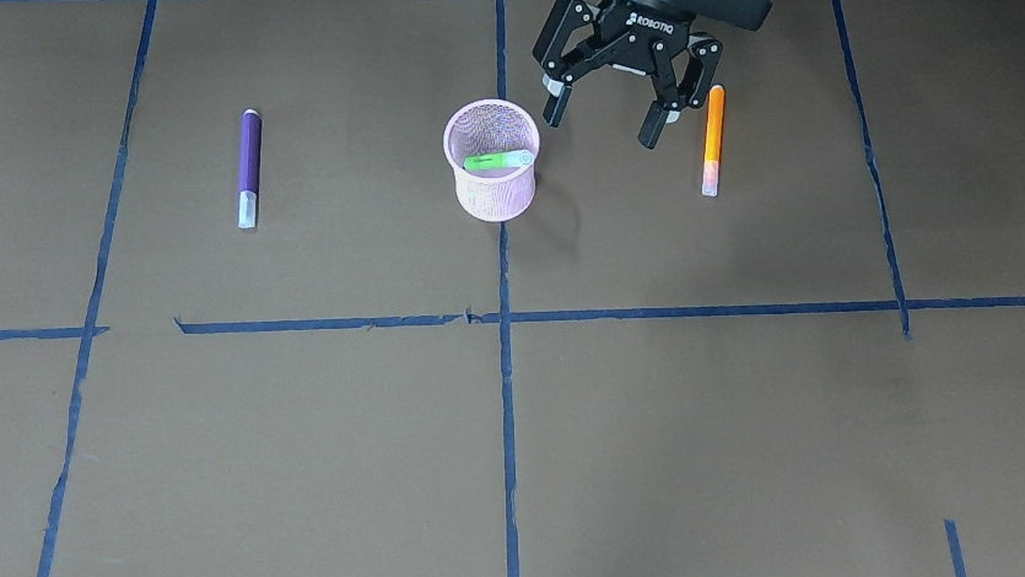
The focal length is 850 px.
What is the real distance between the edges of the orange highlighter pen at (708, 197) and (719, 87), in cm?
13.1
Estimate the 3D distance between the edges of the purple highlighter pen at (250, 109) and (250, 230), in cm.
13.4
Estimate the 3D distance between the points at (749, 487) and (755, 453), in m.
0.032
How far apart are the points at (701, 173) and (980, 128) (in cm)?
32.5
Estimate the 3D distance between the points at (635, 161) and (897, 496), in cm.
41.4
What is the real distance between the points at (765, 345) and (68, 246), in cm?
70.0
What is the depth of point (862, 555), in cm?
75.7
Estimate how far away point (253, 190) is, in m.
0.873
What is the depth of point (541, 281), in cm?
84.5
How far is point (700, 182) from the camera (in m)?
0.910
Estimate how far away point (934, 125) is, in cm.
95.3
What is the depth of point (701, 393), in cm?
81.3
